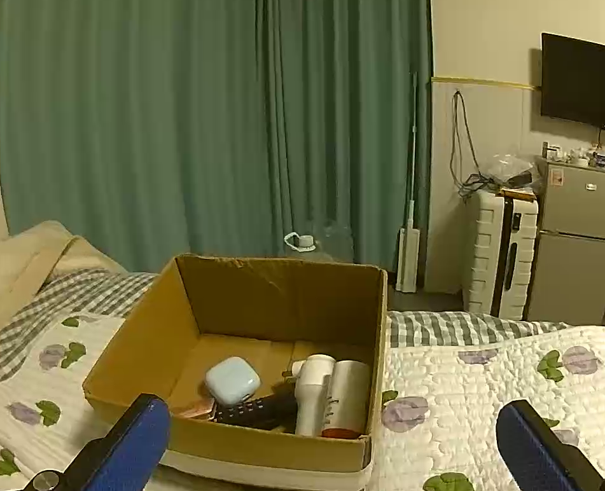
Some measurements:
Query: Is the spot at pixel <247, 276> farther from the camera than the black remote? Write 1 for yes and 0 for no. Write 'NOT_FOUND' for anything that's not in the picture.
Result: 1
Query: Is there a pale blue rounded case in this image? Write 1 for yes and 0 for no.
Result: 1
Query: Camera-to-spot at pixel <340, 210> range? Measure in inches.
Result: 88.1 inches
